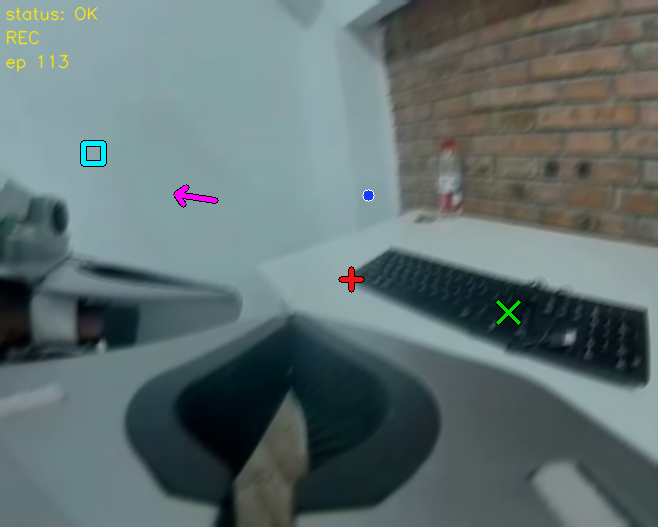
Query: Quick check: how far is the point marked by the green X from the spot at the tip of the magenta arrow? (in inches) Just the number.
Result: 31.1
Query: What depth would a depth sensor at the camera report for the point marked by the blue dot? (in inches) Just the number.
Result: 34.5
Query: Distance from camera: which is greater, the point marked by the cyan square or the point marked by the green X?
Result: point marked by the cyan square
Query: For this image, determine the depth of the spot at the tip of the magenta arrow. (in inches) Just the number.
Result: 25.5
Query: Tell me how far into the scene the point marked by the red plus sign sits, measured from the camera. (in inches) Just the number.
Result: 19.1
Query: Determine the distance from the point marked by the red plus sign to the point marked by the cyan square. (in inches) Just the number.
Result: 28.9
